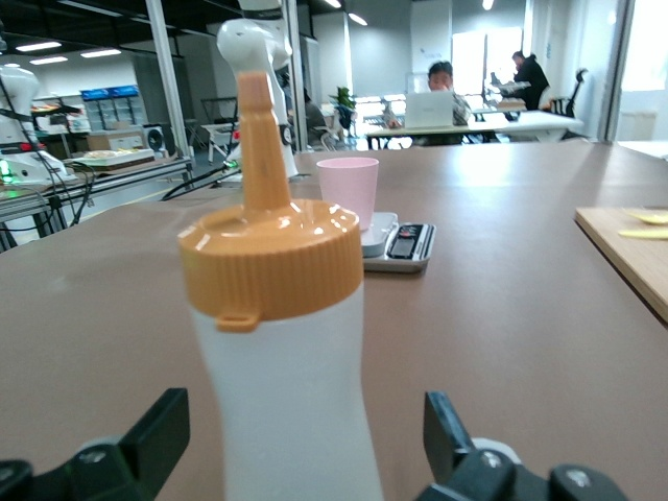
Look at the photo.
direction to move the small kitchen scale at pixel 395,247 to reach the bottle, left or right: left
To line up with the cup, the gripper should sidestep right.
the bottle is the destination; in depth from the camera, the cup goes closer
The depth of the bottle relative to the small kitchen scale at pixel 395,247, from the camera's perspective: closer.
